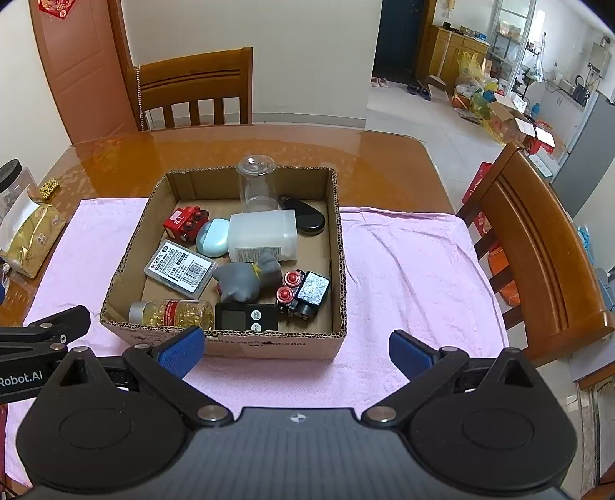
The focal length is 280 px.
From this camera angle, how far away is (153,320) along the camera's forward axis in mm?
273

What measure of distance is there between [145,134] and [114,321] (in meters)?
0.545

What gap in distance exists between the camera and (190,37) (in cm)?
143.8

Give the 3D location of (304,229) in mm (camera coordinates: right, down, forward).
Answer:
(10, -47, 390)

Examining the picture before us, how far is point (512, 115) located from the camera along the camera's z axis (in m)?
1.951

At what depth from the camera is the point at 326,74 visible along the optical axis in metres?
1.725

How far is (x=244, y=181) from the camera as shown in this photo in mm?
346

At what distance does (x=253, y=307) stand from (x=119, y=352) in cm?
18.9

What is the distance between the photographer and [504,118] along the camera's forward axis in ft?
6.610

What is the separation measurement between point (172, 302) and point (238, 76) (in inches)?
27.88

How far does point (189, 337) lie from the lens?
0.376ft

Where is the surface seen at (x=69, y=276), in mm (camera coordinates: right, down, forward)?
(-369, 21, 357)

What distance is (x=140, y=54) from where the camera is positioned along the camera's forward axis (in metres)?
1.478

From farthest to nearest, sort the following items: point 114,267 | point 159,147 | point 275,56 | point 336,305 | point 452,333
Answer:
point 275,56, point 159,147, point 114,267, point 452,333, point 336,305

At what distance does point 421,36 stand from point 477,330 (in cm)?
400.0

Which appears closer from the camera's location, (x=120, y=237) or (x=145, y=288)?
(x=145, y=288)

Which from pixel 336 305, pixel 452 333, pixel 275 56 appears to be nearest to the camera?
pixel 336 305

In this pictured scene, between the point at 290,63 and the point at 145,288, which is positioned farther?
the point at 290,63

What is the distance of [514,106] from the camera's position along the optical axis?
2114 millimetres

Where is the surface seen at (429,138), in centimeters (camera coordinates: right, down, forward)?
(111.7, -104.9, 205.0)

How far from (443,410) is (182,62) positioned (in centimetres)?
93.7

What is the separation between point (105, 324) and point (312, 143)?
0.495 m

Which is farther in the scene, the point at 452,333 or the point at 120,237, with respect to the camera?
the point at 120,237
